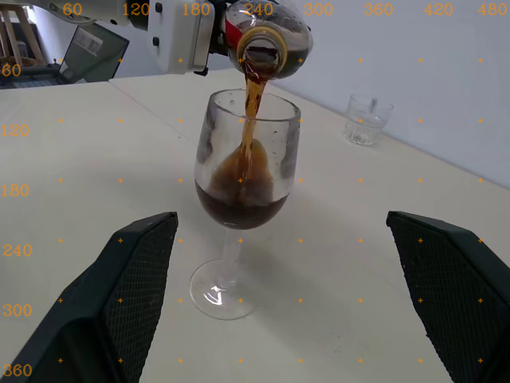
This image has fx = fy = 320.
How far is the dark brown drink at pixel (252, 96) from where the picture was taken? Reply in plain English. The picture puts the dark brown drink at pixel (252, 96) at a depth of 21.2 cm.
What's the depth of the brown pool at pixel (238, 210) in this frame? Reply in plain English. The brown pool at pixel (238, 210) is at a depth of 21.1 cm.
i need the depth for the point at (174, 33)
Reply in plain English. The distance from the camera to the point at (174, 33) is 17.4 cm.
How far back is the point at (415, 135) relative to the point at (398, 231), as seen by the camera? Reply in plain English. How much farther the point at (415, 135) is than the point at (398, 231) from the camera: 53.9 cm.
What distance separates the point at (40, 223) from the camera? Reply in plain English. The range from the camera to the point at (40, 223) is 32.2 cm.
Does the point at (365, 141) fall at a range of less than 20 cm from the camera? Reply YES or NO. NO.
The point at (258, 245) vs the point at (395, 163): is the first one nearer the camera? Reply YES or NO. YES.
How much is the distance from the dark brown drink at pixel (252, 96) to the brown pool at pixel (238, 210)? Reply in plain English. The vector from the dark brown drink at pixel (252, 96) to the brown pool at pixel (238, 210) has a length of 7.7 cm.
